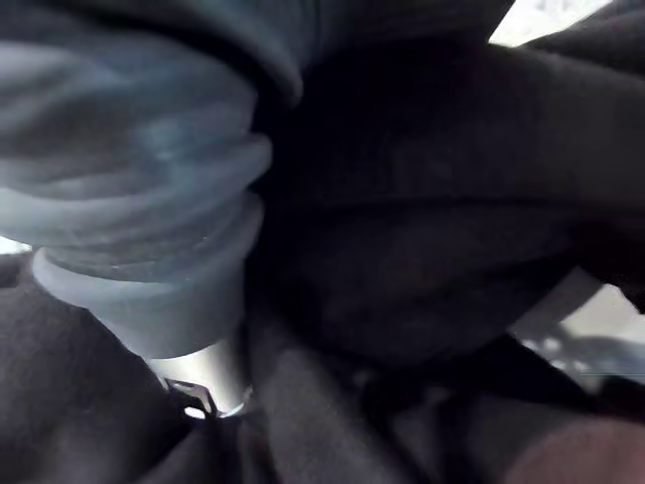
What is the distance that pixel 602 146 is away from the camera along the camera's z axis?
6.3cm

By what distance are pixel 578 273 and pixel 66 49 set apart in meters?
0.141

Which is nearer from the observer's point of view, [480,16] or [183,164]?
[183,164]

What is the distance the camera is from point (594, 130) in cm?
6.2

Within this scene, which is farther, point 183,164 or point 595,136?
point 595,136

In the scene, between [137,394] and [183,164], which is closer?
[183,164]

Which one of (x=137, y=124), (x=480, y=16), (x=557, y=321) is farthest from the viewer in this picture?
(x=557, y=321)

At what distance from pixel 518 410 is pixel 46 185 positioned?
0.274ft

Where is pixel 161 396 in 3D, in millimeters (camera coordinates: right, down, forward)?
(-38, 35, 75)

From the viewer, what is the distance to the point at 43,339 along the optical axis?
0.239ft

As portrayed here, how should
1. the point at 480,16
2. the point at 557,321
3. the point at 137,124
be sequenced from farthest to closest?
the point at 557,321 → the point at 480,16 → the point at 137,124

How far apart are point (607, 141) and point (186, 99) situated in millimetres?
81

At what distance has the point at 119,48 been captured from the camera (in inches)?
1.08

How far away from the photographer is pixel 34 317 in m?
0.073

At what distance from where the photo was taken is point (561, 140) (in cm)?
6.2

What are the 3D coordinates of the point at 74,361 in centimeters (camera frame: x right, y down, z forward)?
(-5.8, 2.6, 7.3)

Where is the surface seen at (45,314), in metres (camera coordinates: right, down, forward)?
(-0.066, 0.015, 0.074)

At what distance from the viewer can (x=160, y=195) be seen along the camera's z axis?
0.120ft

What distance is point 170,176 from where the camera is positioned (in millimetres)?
37

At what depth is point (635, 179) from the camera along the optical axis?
2.56 inches
